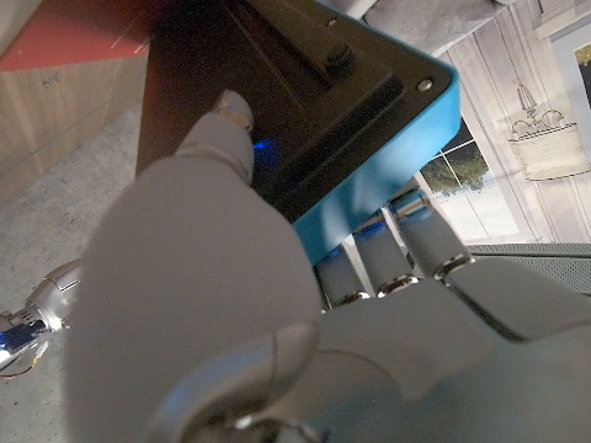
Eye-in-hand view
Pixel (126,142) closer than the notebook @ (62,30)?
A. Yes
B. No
B. No
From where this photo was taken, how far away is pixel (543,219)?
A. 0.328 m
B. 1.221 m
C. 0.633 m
C. 0.633 m
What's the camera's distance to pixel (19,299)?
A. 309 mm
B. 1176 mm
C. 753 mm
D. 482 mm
C. 753 mm
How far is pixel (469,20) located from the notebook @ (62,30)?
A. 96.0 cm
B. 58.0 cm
B. 58.0 cm
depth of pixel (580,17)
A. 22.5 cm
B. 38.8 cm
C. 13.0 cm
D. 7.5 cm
B. 38.8 cm
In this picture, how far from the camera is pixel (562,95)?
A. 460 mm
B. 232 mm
A. 460 mm
